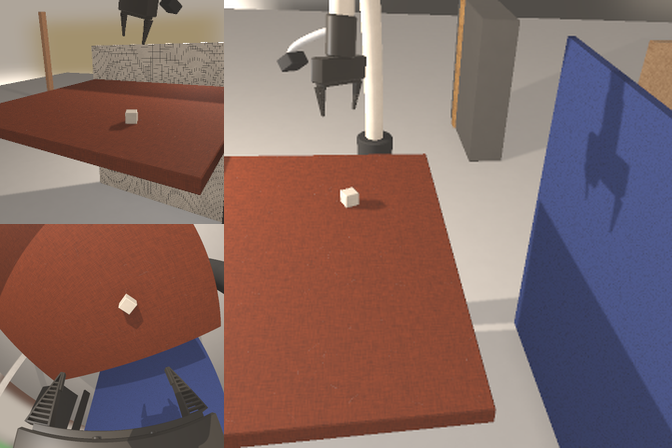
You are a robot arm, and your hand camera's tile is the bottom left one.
**Horizontally speaking, is the cube at <127, 304> right of the tool tip? True or false?**
true

**How far in front of the tool tip does the cube at <127, 304> sit along the tool axis, ignoring sideways offset? Round it.**
7 inches

